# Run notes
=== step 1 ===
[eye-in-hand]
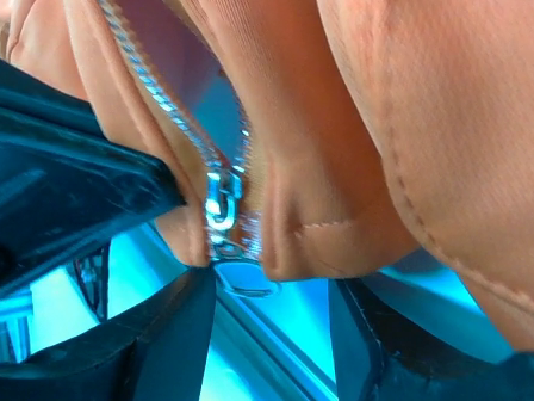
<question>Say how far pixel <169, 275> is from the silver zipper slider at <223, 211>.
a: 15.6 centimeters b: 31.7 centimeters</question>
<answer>a</answer>
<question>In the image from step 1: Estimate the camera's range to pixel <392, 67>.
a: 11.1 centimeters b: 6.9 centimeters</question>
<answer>b</answer>
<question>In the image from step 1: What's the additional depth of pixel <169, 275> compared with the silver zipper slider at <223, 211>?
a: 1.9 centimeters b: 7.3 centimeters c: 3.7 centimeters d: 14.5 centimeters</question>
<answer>d</answer>
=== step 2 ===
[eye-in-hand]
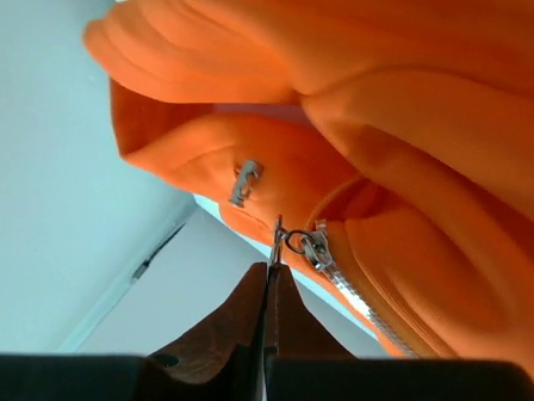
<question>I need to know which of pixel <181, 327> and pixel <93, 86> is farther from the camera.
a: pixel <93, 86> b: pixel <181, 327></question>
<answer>b</answer>
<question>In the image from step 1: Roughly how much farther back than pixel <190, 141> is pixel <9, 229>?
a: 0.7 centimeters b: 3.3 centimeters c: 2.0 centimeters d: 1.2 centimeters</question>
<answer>b</answer>
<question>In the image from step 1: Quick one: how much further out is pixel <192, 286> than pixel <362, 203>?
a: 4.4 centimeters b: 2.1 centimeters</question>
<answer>b</answer>
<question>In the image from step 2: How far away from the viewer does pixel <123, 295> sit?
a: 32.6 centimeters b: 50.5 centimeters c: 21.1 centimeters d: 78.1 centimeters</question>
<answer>d</answer>
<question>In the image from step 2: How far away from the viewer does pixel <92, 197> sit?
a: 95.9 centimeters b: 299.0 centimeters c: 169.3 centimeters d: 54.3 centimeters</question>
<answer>d</answer>
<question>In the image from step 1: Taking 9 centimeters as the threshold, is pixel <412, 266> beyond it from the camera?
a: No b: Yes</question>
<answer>b</answer>
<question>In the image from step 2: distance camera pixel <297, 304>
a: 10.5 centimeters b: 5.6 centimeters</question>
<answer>a</answer>
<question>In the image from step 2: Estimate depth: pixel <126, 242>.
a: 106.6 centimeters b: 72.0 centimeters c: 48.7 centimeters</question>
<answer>b</answer>
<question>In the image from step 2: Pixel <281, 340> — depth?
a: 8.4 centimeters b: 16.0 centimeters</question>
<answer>a</answer>
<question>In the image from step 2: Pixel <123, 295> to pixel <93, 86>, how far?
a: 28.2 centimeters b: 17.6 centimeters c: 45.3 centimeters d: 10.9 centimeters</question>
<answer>c</answer>
